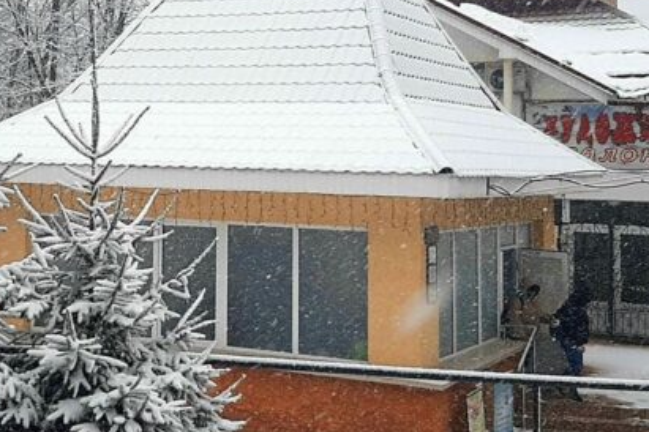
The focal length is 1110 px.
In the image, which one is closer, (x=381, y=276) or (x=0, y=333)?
(x=0, y=333)

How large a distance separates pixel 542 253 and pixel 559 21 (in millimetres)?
11069

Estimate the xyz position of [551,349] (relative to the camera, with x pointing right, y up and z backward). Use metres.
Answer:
(2.77, -1.63, -14.54)

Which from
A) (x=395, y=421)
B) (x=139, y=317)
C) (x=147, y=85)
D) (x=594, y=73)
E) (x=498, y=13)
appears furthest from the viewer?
(x=498, y=13)

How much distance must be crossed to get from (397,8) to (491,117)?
1.78m

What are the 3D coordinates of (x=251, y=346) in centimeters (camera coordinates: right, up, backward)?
(-71, -125, -1085)

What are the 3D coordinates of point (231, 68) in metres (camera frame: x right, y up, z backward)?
(-1.05, 1.68, -12.56)

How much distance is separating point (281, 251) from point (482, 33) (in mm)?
9727

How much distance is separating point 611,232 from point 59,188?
12.0 metres

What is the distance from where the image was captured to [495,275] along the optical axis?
42.4ft

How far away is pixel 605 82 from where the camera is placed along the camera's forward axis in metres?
18.1

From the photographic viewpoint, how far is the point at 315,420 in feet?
34.5

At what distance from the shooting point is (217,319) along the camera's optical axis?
11.0m

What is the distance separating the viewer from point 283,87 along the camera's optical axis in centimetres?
1208

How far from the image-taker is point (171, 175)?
10.8 metres

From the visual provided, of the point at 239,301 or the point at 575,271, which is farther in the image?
the point at 575,271

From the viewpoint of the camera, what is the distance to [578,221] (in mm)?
20650

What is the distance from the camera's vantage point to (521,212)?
13630 mm

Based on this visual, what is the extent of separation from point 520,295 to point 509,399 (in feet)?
5.96

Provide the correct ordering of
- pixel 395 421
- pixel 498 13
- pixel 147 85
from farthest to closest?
pixel 498 13 > pixel 147 85 > pixel 395 421

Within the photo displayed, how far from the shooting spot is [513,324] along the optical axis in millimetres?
13127

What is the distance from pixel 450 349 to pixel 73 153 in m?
4.32

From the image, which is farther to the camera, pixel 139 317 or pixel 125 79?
pixel 125 79
